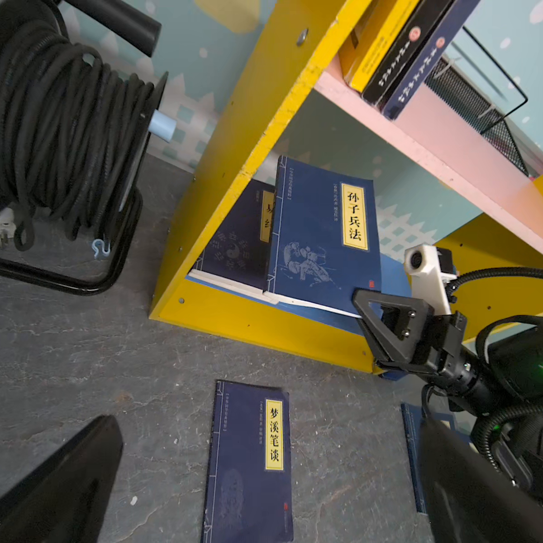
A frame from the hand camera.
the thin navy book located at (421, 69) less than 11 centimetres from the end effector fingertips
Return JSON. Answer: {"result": false}
